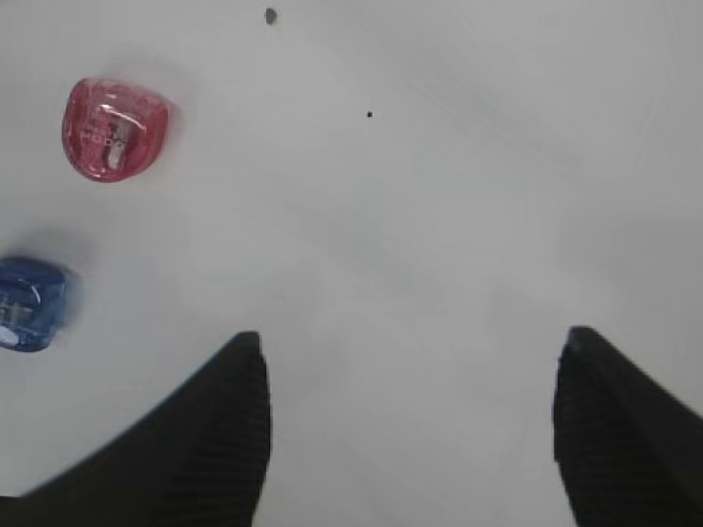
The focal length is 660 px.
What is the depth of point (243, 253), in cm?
30.1
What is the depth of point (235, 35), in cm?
28.3
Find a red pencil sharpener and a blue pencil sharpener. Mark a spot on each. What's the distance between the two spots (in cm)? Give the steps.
Red pencil sharpener: pixel (114, 120), depth: about 26.9 cm
Blue pencil sharpener: pixel (23, 288), depth: about 28.1 cm
Gap across the image: about 8.2 cm
Depth gap = 28.1 - 26.9 = 1.2 cm
Total distance = sqrt(gap across the image^2 + depth gap^2) = sqrt(8.2^2 + 1.2^2) = 8.3 cm
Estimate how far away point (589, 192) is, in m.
0.302
